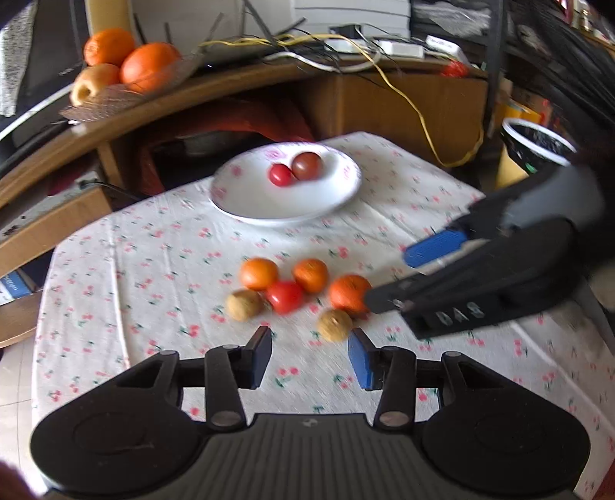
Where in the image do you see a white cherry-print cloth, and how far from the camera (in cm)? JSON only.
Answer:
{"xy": [153, 262], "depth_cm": 28.8}

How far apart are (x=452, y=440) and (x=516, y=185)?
17.1 centimetres

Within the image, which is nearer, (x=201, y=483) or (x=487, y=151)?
(x=201, y=483)

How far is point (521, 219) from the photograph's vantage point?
114mm

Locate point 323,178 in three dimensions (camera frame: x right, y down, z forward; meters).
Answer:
(0.020, -0.117, 0.371)

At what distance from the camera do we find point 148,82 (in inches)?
11.06

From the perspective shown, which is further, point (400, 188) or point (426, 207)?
point (400, 188)

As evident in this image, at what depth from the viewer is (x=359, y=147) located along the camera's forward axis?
44.5 cm

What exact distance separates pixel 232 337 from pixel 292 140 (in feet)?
1.342

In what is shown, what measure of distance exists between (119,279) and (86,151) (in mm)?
221

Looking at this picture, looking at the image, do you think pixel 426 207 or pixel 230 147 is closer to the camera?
pixel 426 207

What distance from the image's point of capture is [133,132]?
41.6cm

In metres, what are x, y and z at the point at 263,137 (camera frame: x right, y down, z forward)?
(-0.084, -0.244, 0.503)

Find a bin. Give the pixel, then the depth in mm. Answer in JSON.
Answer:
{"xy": [534, 146], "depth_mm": 466}

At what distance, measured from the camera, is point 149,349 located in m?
0.213

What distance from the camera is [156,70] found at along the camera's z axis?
0.275 meters

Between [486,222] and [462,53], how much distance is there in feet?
2.408

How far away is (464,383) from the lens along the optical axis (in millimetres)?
69

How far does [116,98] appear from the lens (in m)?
0.274

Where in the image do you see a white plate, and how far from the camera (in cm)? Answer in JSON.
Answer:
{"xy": [246, 200], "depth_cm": 34.7}

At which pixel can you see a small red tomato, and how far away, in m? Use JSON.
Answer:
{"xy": [280, 175], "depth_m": 0.351}

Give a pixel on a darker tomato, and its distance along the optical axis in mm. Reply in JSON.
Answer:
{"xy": [306, 165], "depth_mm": 347}
